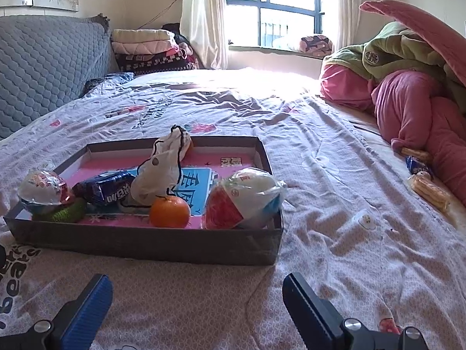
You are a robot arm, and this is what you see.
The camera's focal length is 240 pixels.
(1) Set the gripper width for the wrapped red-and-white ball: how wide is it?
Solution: Approximately 61 mm
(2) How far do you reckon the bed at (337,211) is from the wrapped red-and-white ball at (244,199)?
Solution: Approximately 137 mm
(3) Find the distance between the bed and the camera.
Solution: Approximately 235 mm
